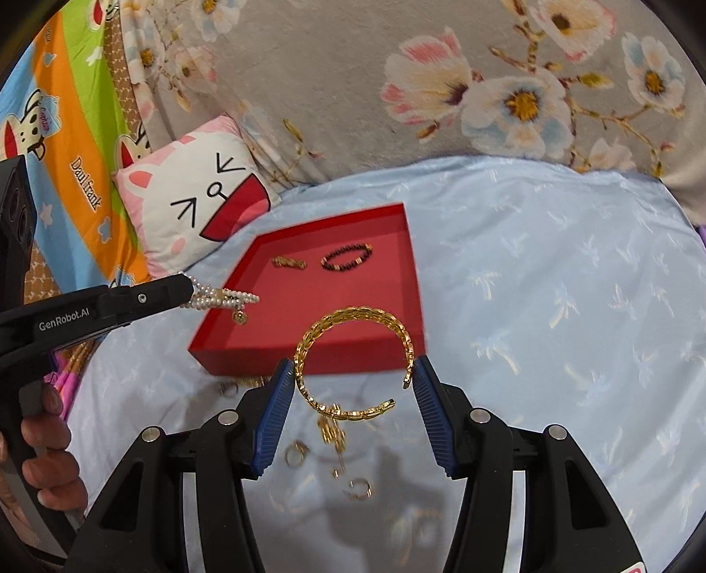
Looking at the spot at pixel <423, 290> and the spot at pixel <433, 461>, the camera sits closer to the spot at pixel <433, 461>.
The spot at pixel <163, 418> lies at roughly 24.7 cm from the camera.
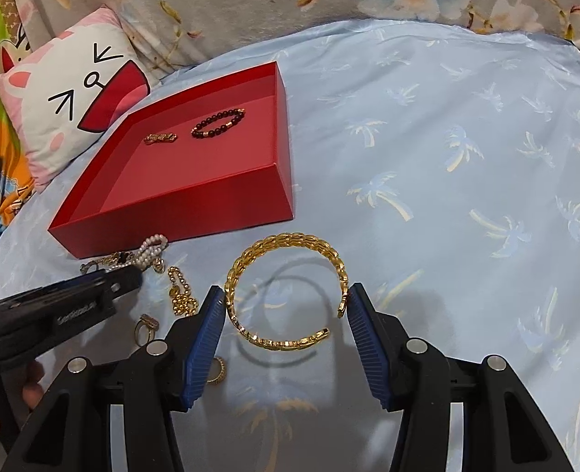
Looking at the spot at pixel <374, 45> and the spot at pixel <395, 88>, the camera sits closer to the spot at pixel <395, 88>.
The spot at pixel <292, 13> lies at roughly 41.6 cm from the camera.
